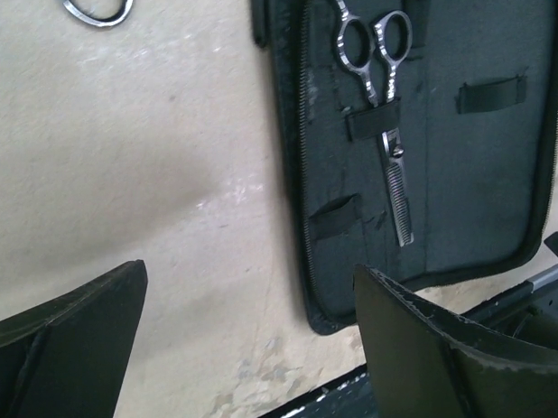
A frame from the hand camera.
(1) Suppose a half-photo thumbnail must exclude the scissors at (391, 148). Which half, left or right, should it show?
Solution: left
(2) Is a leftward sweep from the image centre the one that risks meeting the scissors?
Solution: no
